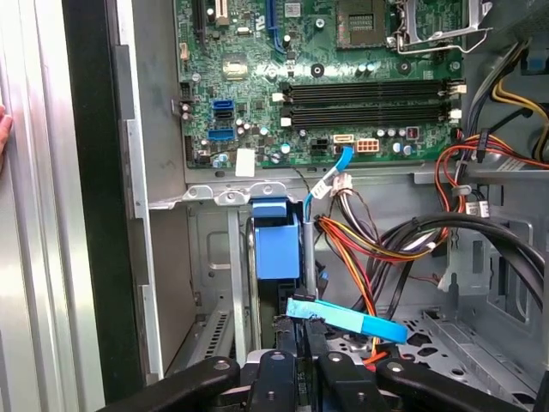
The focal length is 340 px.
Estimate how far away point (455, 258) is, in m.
0.277
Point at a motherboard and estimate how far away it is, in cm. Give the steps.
Pixel: (290, 81)
Endpoints: (180, 84), (461, 84)
Apparent size = 461 - 180 = 281 px
Real size ≈ 24.4 cm
Distance from the camera = focal length * real size / apparent size = 340 * 24.4 / 281 = 29.5 cm
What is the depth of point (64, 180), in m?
0.333
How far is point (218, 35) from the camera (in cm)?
29.9
